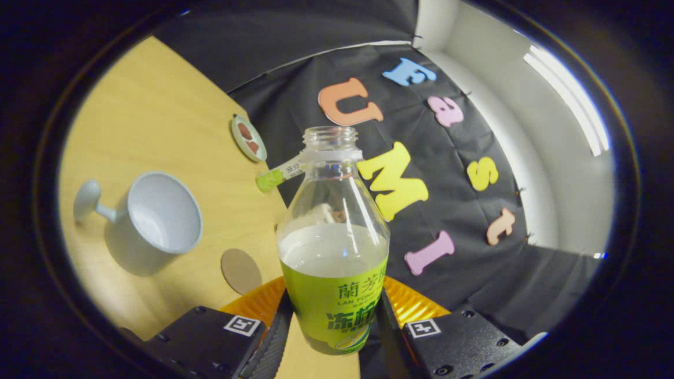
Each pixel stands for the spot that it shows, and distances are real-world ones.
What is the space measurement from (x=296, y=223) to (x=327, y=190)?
0.081 feet

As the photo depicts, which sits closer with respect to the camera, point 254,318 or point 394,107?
point 254,318

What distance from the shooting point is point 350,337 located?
92mm

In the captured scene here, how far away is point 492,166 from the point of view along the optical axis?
0.812 meters

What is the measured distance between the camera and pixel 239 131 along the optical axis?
55.2cm

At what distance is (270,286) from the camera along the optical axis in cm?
11.2

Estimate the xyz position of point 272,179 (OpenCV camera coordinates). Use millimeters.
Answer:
(-197, -37, 553)

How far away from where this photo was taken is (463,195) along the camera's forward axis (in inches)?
32.01

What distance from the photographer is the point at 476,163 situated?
2.658ft

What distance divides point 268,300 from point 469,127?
1207mm

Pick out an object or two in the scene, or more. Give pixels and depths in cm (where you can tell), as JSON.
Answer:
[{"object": "table", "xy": [152, 116]}, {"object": "bottle", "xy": [333, 261], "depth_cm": 8.2}, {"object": "orange ridged plate", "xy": [258, 304], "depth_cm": 8.5}, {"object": "white cup", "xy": [162, 218]}, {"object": "small round dish", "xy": [248, 138]}, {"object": "small round coaster", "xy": [240, 271], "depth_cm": 27.5}]

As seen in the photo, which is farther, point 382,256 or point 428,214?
point 428,214

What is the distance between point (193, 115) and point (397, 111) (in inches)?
34.55

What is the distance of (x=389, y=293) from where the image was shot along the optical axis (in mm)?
102

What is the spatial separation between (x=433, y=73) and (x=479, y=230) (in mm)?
1124

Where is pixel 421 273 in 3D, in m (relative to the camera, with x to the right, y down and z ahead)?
(0.425, 0.481, 0.784)

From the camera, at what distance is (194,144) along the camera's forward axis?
1.070 ft

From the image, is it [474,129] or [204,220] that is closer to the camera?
[204,220]
